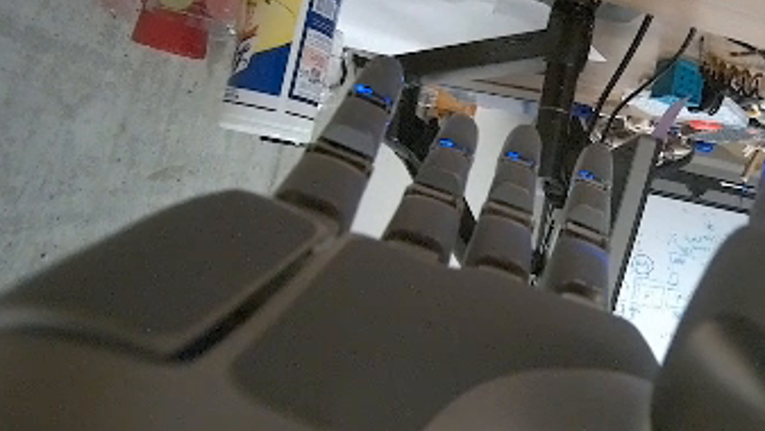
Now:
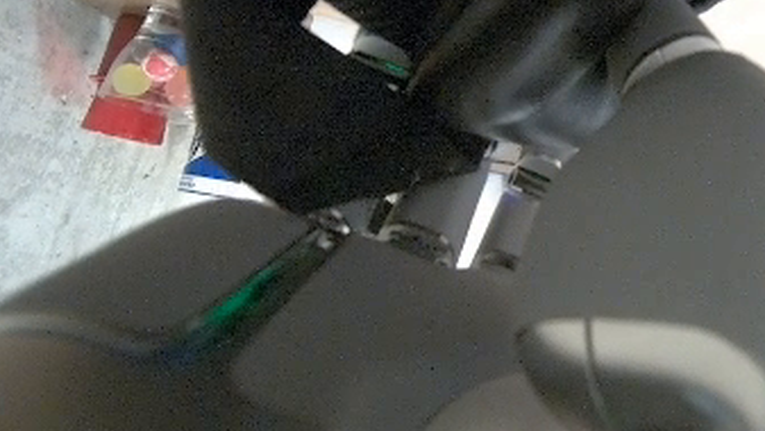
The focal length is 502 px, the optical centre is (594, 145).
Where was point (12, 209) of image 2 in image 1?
[77, 115]
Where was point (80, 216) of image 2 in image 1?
[135, 125]
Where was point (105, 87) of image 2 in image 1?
[151, 0]
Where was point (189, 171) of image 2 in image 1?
[232, 84]
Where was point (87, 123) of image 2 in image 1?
[135, 37]
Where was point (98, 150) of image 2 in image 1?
[147, 64]
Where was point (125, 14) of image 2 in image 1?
out of view
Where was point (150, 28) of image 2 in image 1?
out of view
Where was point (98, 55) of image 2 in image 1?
out of view
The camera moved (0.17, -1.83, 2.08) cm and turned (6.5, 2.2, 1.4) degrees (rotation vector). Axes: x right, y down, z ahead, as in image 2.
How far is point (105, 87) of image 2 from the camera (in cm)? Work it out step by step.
Match in image 1: (151, 0)
Lens distortion: small, but non-square pixels can throw off triangulation
Depth ~ 55.8 cm
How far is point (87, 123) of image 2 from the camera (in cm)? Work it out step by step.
Match in image 1: (135, 37)
Lens distortion: small, but non-square pixels can throw off triangulation
Depth ~ 60.6 cm
